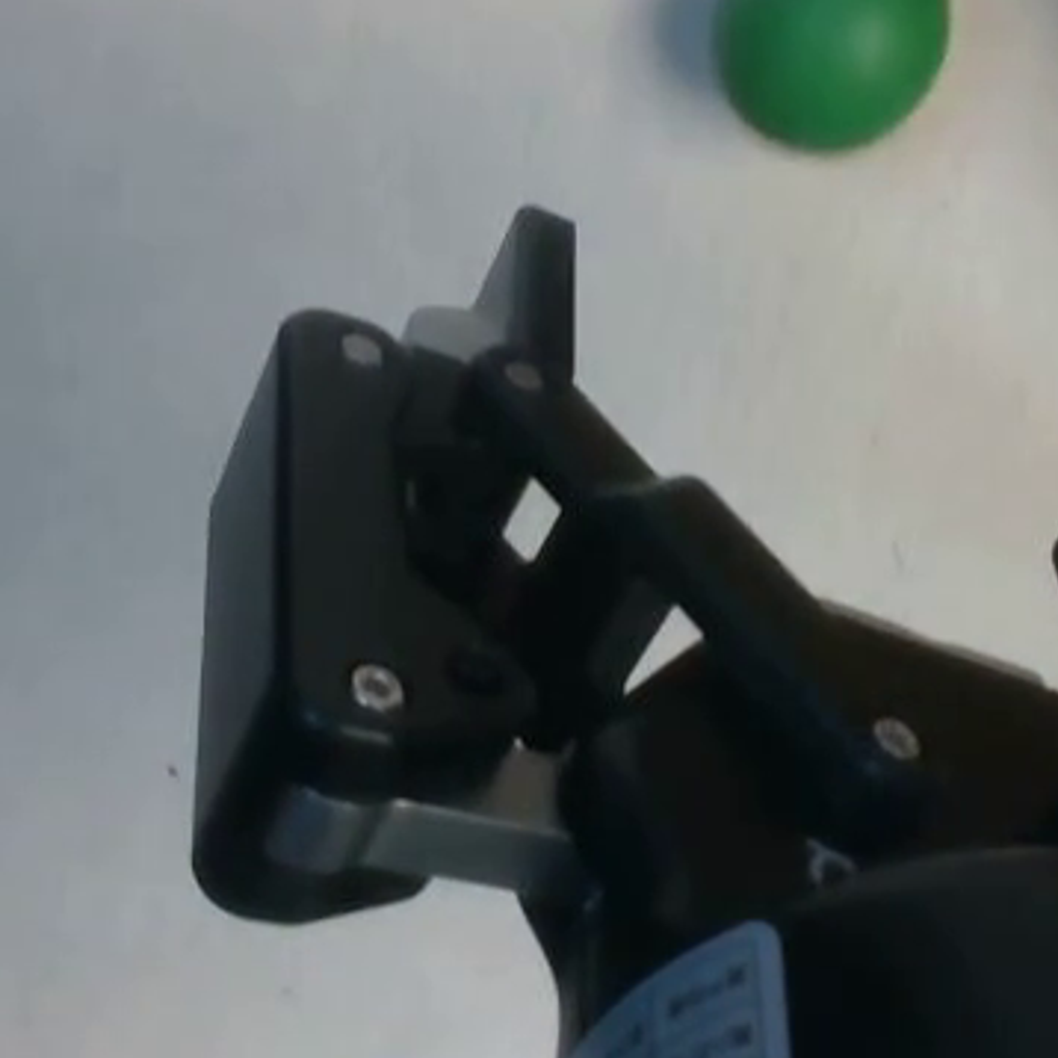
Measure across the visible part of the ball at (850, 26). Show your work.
Actual size ≈ 4.4 cm
Endpoints: (707, 26), (950, 26)
Size in pixels = 950 - 707 = 243 px
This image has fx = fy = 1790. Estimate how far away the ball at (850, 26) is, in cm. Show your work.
Depth = focal length * actual size / size in pixels = 1790 * 4.4 / 243 = 32.4 cm
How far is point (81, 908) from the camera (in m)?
0.51
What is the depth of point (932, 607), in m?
0.45
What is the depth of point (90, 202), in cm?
37.5
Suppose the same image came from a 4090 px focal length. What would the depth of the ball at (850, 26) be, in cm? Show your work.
Depth = focal length * actual size / size in pixels = 4090 * 4.4 / 243 = 74.1 cm
